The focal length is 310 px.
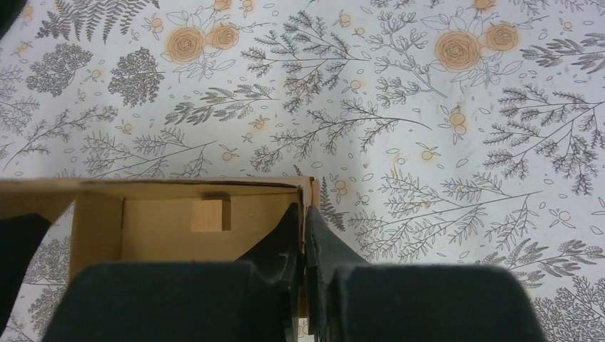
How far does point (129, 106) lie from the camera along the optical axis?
0.304 meters

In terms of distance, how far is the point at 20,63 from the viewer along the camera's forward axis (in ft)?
1.073

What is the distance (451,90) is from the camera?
0.894ft

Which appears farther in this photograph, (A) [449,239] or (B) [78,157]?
(B) [78,157]

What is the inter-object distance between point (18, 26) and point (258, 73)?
0.921 feet

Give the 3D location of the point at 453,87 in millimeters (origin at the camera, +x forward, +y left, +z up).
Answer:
(273, -132, 77)

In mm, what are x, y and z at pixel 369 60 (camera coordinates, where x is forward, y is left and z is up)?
(286, -59, 106)

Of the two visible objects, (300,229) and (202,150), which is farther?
(202,150)

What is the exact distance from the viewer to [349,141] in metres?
0.275

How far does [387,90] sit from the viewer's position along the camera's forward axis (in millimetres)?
279

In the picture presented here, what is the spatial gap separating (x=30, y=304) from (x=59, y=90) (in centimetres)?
20.9

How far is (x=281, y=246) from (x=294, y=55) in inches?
9.58

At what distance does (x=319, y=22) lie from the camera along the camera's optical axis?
29.8cm

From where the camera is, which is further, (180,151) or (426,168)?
(180,151)

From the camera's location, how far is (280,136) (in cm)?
28.2

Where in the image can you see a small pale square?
(211, 215)

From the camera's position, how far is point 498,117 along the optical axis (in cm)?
26.4

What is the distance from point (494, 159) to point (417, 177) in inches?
2.60
